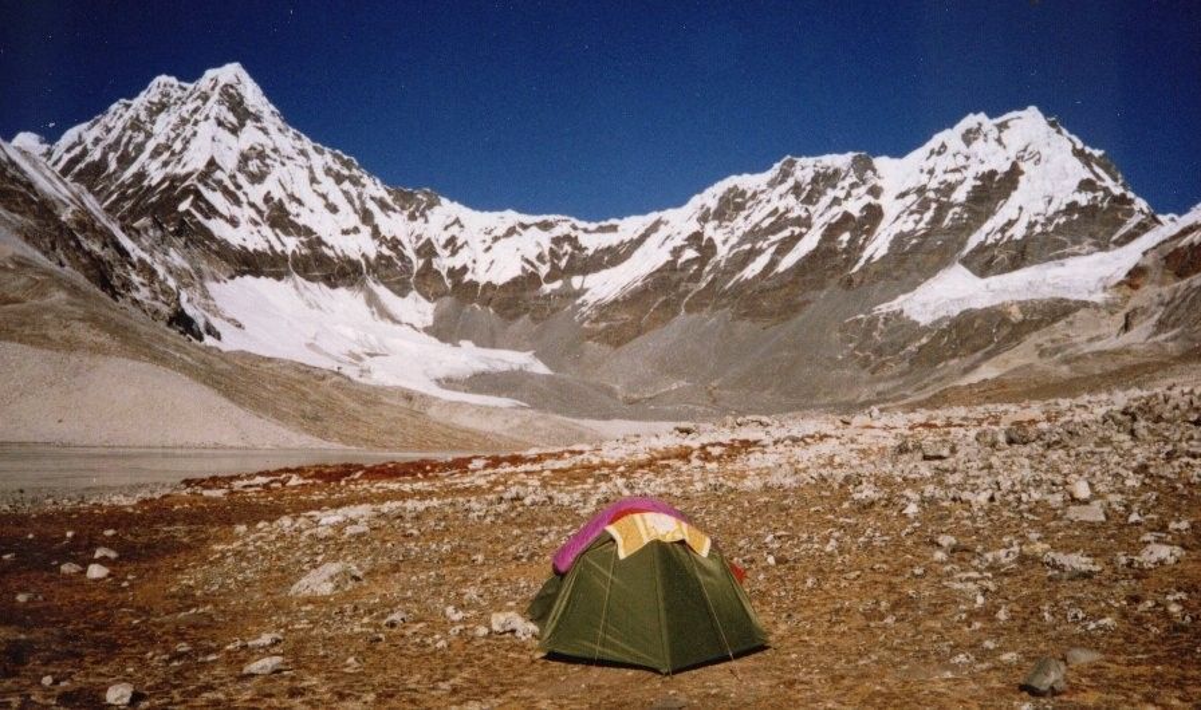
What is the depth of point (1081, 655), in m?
7.391
